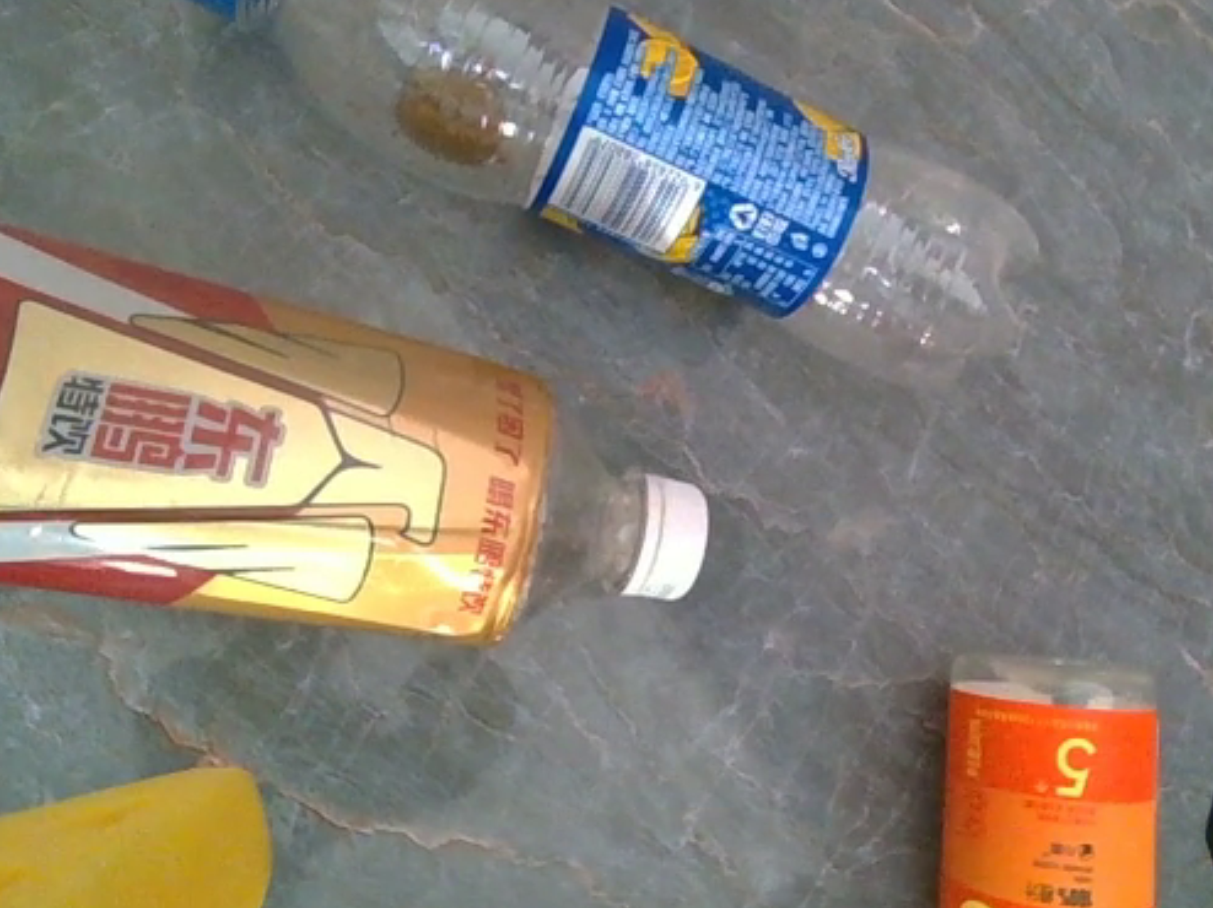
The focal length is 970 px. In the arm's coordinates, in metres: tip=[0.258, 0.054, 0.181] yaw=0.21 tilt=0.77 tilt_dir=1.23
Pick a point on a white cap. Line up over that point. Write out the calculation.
White cap: pixel (671, 555)
Spot straight below the gripper: (438, 687)
Error right in the image ≈ 0.046 m
Error up in the image ≈ 0.031 m
Image right, in the arm's axes = (cos(yaw), sin(yaw)) = (cos(0.21), sin(0.21)) = (0.978, 0.208)
Image up, in the arm's axes = (-sin(yaw), cos(yaw)) = (-0.208, 0.978)
Move = error right × image right + error up × image up = 0.046 × (0.978, 0.208) + 0.031 × (-0.208, 0.978) = (0.039, 0.040) m
Target = tip + move = (0.258, 0.054) + (0.039, 0.040) = (0.297, 0.094) m
Distance to move = √(0.039² + 0.040²) = 0.056 m
Lined up before moving (within 0.02 m)? 0.056 ≥ 0.02, so no
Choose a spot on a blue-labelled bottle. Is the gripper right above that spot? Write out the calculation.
Blue-labelled bottle: pixel (453, 47)
Spot straight below the gripper: (438, 687)
Error right in the image ≈ -0.010 m
Error up in the image ≈ 0.148 m
Image right, in the arm's axes = (cos(yaw), sin(yaw)) = (cos(0.21), sin(0.21)) = (0.978, 0.208)
Image up, in the arm's axes = (-sin(yaw), cos(yaw)) = (-0.208, 0.978)
Move = error right × image right + error up × image up = -0.010 × (0.978, 0.208) + 0.148 × (-0.208, 0.978) = (-0.041, 0.143) m
Target = tip + move = (0.258, 0.054) + (-0.041, 0.143) = (0.217, 0.197) m
Distance to move = √((-0.041)² + 0.143²) = 0.149 m
Lined up (within 0.02 m)? 0.149 ≥ 0.02, so no
